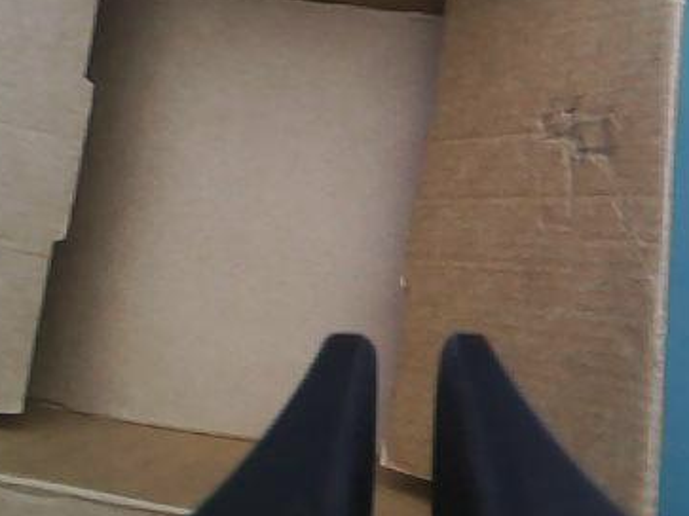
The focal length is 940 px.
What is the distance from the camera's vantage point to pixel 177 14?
390mm

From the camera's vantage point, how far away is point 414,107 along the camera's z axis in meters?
0.37

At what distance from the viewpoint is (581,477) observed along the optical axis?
0.09 metres

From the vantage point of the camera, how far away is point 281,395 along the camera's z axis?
1.179 feet

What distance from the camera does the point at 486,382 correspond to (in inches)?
4.13

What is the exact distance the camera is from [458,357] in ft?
0.37

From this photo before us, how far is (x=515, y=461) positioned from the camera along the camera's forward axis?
0.293 feet
